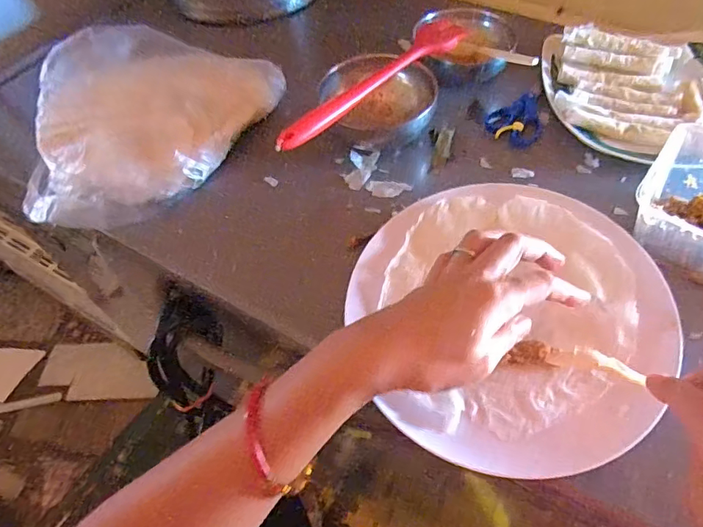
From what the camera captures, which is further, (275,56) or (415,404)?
(275,56)

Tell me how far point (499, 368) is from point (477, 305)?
3.89 inches

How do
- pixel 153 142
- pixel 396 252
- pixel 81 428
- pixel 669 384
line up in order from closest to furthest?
pixel 669 384 → pixel 396 252 → pixel 153 142 → pixel 81 428

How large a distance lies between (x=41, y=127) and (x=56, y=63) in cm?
7.1

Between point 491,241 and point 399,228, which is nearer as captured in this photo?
point 491,241

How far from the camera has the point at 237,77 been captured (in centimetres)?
52.6

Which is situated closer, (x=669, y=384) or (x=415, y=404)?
(x=669, y=384)

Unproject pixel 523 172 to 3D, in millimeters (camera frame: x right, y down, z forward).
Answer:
(165, -87, 460)

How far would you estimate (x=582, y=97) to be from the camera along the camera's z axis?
0.488 meters

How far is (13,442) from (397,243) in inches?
50.21

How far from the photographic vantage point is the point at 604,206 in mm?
431

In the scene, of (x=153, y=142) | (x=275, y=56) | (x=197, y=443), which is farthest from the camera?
(x=275, y=56)

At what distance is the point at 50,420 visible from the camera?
1.289m

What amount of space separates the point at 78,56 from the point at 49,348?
41.44 inches

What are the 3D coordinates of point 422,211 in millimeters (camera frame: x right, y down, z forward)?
(62, -45, 423)

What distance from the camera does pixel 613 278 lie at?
1.234 ft

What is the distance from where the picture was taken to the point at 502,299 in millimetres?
280

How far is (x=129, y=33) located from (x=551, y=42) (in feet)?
1.527

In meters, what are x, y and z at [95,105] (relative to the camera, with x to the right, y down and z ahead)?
(-0.253, -0.158, 0.519)

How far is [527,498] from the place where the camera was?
0.955 m

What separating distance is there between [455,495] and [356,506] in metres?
0.206

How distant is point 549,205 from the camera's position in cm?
40.9

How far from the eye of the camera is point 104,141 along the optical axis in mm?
486
